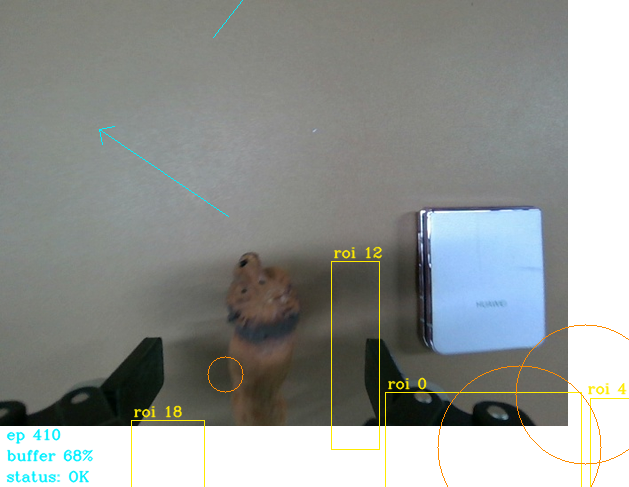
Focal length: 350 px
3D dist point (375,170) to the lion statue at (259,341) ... 4.9 inches
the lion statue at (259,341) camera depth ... 5.8 inches
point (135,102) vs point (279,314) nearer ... point (279,314)
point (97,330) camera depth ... 7.9 inches
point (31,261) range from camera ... 7.8 inches
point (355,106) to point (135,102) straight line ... 5.2 inches
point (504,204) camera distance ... 8.6 inches
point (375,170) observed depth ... 8.3 inches
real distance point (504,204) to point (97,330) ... 10.3 inches
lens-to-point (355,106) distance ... 8.3 inches
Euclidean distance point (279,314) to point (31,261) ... 6.1 inches
